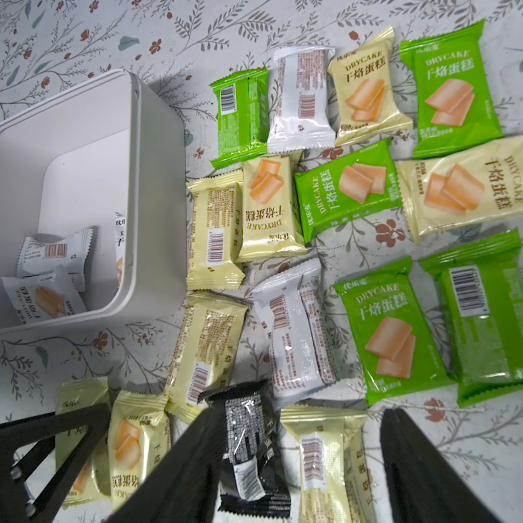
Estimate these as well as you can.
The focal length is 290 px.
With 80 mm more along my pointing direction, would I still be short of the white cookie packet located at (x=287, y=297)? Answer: yes
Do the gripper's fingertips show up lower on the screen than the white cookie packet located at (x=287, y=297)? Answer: yes
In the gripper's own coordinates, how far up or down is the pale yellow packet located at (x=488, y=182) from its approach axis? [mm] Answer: 46 mm up
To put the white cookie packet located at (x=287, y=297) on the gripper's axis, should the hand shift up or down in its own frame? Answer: down
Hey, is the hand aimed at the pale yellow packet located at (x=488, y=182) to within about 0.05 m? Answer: no
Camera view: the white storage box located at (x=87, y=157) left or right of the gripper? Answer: left
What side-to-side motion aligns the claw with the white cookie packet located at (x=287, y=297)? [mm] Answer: 14 mm to the left
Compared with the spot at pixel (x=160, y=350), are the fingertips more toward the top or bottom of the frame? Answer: bottom
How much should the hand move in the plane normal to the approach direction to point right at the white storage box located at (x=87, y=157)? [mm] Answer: 238 mm to the left, 36 mm up
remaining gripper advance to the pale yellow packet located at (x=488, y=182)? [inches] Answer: 4.5 in
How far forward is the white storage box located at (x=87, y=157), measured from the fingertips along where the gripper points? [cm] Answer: 26.3 cm
